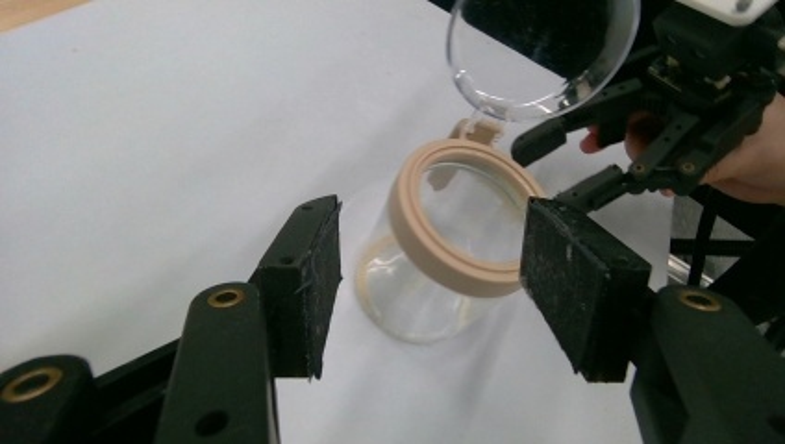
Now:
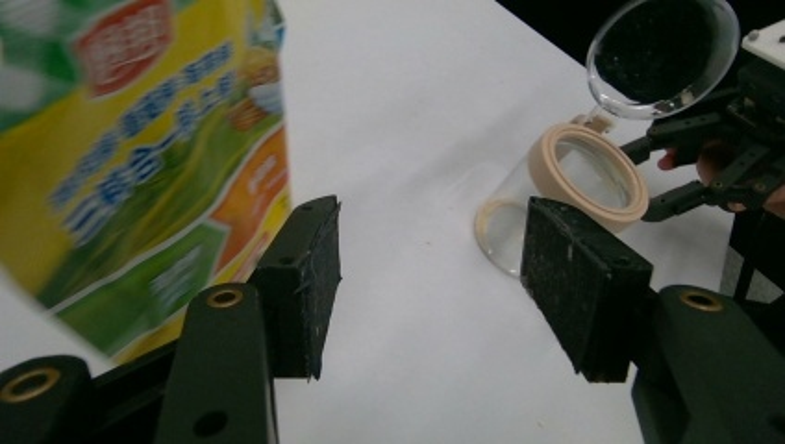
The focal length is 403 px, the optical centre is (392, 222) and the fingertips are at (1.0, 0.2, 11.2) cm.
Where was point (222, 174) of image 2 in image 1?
out of view
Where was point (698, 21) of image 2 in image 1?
out of view
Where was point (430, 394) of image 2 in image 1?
out of view
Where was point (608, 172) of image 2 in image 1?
[503, 189]
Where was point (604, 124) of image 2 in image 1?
[491, 131]
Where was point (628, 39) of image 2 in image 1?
[498, 12]
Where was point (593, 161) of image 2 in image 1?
[485, 180]
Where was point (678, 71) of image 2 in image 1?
[571, 50]
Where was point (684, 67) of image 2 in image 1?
[577, 44]
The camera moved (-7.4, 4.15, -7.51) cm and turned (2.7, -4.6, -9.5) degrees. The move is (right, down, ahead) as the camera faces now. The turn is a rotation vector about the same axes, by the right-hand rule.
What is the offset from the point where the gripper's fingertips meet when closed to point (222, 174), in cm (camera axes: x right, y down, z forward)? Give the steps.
In image 1: out of view, so can't triangulate
Depth: about 15.5 cm
Right of the camera = (x - centre x) * depth / focal length = (222 - 392) * 15.5 / 403 = -6.5 cm
Down from the camera = (y - centre y) * depth / focal length = (174 - 222) * 15.5 / 403 = -1.8 cm
From the fingertips = (right, down, depth) - fingertips = (-6.5, -1.8, 15.5) - (1.0, 0.2, 11.2) = (-7.5, -2.0, 4.3) cm
Between the fingers? no
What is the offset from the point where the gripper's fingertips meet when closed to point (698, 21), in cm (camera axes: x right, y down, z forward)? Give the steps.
In image 1: out of view, so can't triangulate
Depth: about 23.5 cm
Right of the camera: about 18.0 cm
Down from the camera: about -11.9 cm
From the fingertips = (right, down, depth) - fingertips = (18.0, -11.9, 23.5) - (1.0, 0.2, 11.2) = (17.0, -12.1, 12.3) cm
Between the fingers? no
